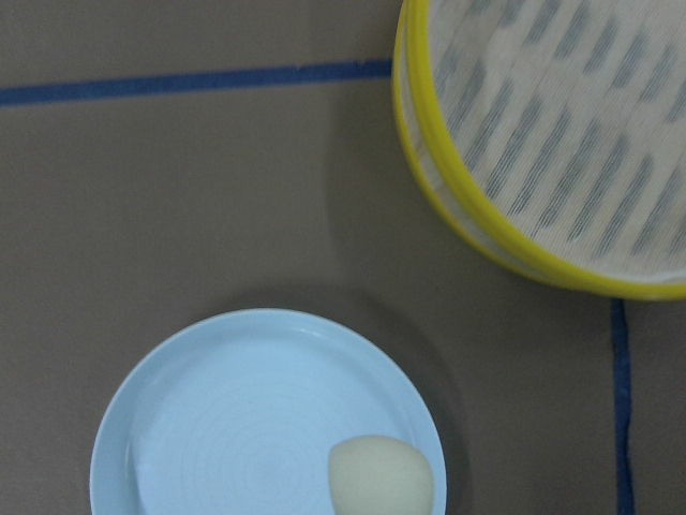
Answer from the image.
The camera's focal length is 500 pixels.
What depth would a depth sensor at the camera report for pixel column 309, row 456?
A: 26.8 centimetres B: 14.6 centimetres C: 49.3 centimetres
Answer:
A
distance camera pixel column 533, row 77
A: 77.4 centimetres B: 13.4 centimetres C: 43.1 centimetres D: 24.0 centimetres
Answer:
D
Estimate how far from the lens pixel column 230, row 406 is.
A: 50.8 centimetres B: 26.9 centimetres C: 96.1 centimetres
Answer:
B
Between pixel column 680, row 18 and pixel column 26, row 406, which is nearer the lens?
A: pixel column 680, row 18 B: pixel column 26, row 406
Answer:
A
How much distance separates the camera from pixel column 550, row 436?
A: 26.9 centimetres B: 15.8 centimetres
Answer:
A
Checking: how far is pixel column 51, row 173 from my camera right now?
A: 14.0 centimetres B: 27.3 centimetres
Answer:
B
